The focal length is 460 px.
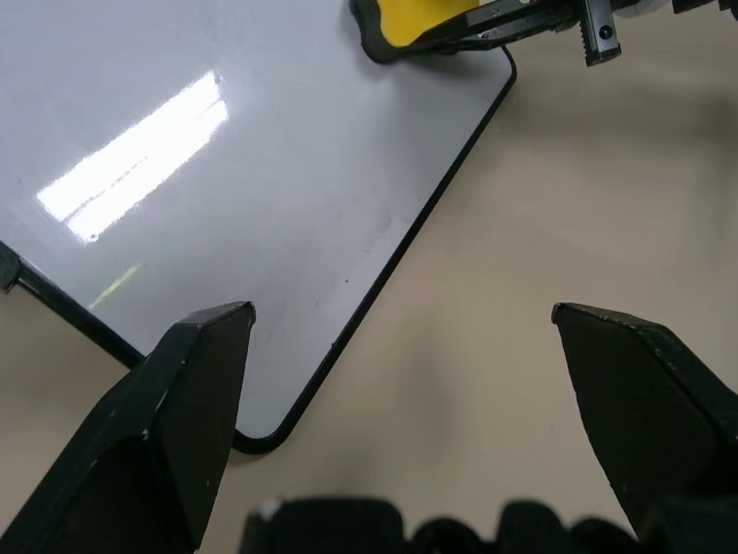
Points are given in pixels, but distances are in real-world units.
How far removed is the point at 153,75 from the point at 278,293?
81mm

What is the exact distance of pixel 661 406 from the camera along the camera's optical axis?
2.68 inches

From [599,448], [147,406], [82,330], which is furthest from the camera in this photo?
[82,330]

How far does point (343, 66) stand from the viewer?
7.69 inches

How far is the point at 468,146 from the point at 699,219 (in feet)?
0.423

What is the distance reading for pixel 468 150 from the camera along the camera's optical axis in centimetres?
23.7

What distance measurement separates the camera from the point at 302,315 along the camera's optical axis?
0.163 metres

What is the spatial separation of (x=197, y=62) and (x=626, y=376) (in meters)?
0.158

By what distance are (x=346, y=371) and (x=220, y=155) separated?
0.090 meters

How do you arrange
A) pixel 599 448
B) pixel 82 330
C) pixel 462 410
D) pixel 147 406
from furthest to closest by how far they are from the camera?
pixel 462 410, pixel 82 330, pixel 599 448, pixel 147 406

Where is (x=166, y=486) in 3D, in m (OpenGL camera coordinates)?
(-0.027, -0.028, -0.062)

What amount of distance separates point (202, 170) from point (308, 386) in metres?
0.081

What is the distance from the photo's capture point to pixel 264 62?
0.172 meters

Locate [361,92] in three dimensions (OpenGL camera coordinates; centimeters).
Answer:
(-0.3, 8.2, -19.9)

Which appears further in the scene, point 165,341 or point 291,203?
point 291,203

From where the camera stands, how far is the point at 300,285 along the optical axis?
16.5cm

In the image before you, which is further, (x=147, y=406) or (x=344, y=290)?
(x=344, y=290)

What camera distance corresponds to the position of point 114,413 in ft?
0.197

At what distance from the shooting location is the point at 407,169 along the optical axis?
0.681 ft

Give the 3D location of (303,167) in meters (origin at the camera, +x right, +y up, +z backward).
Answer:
(-0.025, 0.043, -0.175)

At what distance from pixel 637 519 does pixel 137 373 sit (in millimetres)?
83

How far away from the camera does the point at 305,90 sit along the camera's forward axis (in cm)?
18.1

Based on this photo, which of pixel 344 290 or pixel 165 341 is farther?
pixel 344 290
